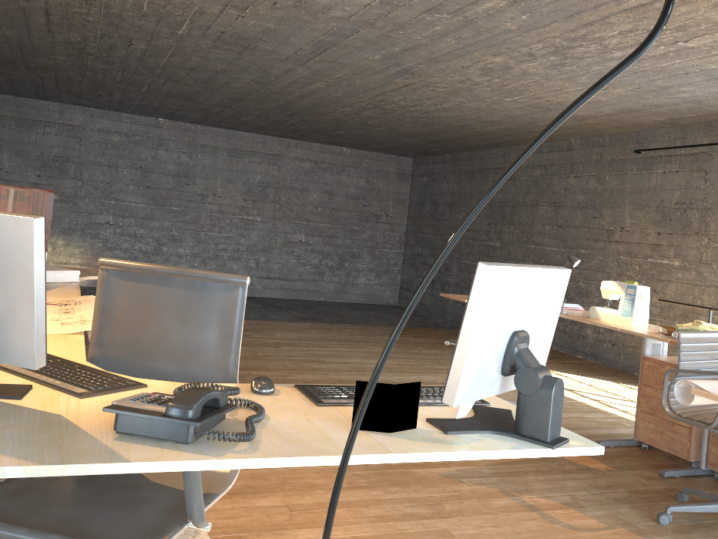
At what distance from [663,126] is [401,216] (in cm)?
569

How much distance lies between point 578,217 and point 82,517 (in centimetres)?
719

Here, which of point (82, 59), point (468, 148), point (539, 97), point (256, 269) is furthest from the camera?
point (256, 269)

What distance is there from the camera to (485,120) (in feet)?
24.4

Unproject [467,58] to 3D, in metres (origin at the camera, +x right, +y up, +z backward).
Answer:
(0.81, 1.57, -4.95)

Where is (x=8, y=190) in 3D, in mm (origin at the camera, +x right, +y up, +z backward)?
(-1994, 448, -3846)

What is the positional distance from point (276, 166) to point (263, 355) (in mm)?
5523

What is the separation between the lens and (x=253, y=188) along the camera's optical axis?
10809 mm

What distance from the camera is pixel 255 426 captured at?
4.76ft

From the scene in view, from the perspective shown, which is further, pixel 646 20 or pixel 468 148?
pixel 468 148

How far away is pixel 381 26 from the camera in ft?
14.3

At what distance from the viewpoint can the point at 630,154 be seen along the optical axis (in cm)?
719

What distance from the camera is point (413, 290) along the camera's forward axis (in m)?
11.5

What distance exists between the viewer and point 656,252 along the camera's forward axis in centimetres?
682

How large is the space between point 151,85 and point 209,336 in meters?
6.34

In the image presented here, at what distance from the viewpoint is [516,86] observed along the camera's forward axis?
18.6ft

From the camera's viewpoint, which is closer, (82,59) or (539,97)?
(539,97)

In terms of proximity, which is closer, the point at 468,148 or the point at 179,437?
the point at 179,437

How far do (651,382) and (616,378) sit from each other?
2.54 metres

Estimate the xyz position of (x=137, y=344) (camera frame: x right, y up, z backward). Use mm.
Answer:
(-602, -201, -1872)

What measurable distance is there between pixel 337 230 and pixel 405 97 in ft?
16.4

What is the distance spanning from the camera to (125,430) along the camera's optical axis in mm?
1304

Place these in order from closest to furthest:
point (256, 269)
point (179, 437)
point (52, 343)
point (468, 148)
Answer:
1. point (179, 437)
2. point (52, 343)
3. point (468, 148)
4. point (256, 269)
